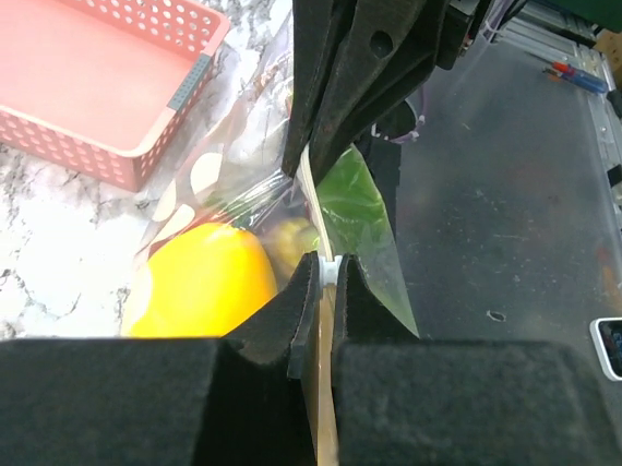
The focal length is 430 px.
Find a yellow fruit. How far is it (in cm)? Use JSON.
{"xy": [212, 275], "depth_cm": 18.2}
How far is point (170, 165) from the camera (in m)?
0.46
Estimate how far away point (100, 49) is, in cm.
48.8
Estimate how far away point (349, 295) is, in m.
0.10
